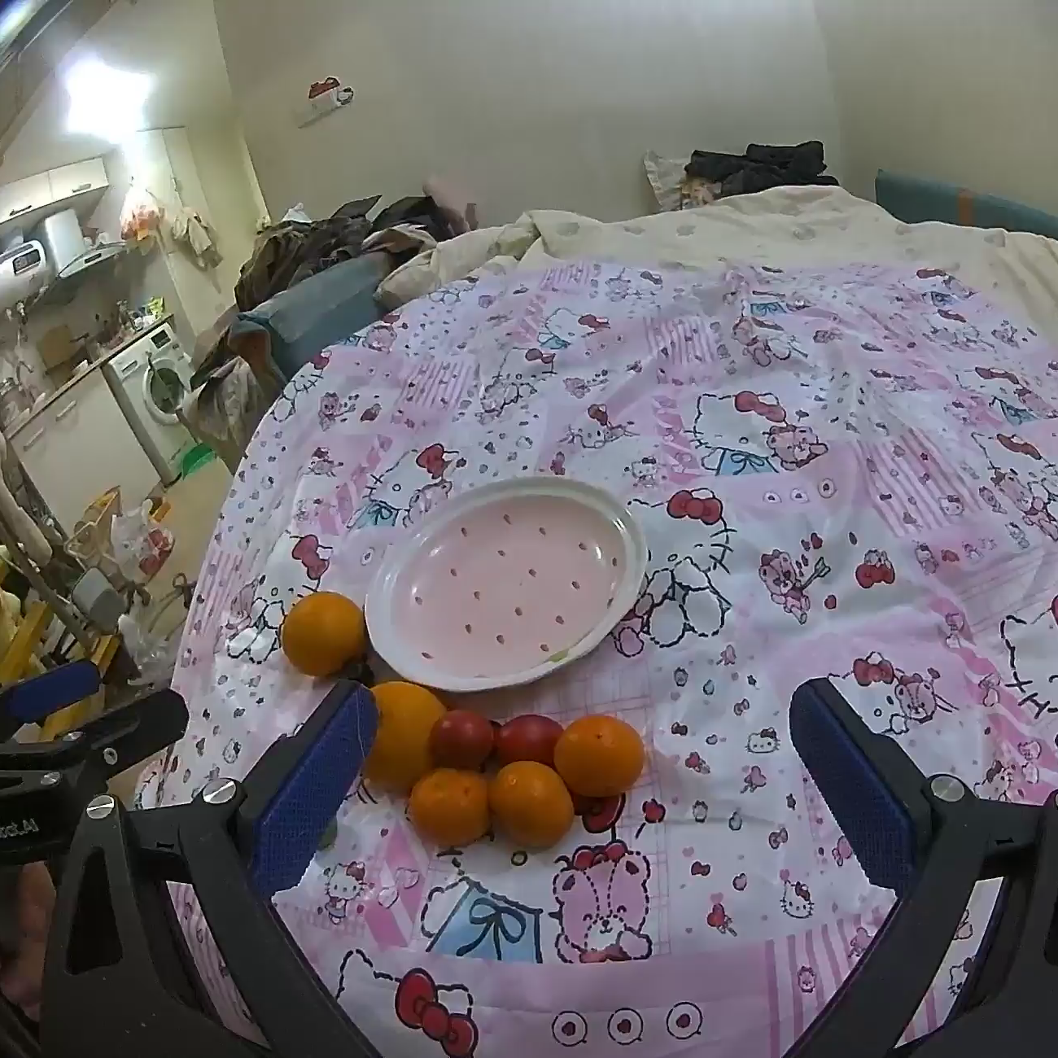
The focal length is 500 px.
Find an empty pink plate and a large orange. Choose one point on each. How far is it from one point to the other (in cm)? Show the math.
Empty pink plate: at (511, 583), depth ≈ 36.0 cm
Large orange: at (324, 633), depth ≈ 29.3 cm
Difference in the image plane ≈ 12.0 cm
Depth difference = 36.0 - 29.3 = 6.7 cm
Total distance = √(difference in the image plane² + depth difference²) = √(12.0² + 6.7²) = 13.7 cm
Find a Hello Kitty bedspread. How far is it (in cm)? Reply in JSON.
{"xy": [848, 455], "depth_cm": 35.3}
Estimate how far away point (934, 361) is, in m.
0.451
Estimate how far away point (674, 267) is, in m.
0.842
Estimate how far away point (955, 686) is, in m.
0.213
